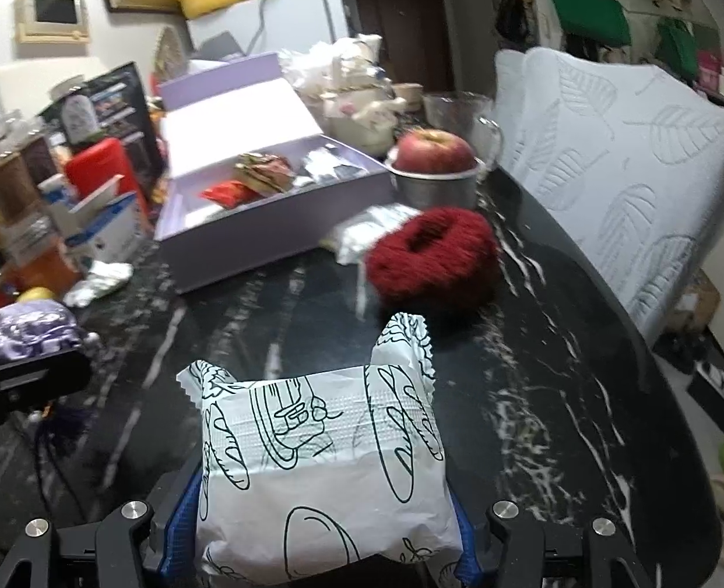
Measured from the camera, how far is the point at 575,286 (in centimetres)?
25.7

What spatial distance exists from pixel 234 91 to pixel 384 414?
0.659 meters

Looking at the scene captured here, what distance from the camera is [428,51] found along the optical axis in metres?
3.155

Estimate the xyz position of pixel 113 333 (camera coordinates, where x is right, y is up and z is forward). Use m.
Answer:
(-0.226, -0.030, 0.270)

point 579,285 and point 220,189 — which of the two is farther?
point 220,189

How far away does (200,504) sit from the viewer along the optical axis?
0.219ft

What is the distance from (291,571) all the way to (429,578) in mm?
92

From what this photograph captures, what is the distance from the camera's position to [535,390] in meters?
0.185

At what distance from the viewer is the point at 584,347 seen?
20.5cm

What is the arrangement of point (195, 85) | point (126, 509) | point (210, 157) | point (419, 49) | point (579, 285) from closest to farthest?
point (126, 509) < point (579, 285) < point (210, 157) < point (195, 85) < point (419, 49)

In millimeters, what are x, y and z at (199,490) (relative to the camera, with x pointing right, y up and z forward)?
(-41, -50, 74)

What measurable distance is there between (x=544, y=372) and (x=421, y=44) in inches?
158.55

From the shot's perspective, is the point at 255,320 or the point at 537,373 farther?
the point at 255,320

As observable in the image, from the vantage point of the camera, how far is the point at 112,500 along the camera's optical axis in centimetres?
14.3

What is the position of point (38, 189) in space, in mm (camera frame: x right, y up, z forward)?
(-389, 150, 296)

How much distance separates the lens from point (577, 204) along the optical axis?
419 millimetres

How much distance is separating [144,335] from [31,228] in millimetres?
232

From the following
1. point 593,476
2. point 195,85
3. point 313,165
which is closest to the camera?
point 593,476

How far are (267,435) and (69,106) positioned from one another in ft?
1.729

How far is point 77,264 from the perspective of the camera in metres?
0.335

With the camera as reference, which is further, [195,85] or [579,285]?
[195,85]

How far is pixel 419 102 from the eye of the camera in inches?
33.99

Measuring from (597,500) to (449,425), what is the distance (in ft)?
0.303
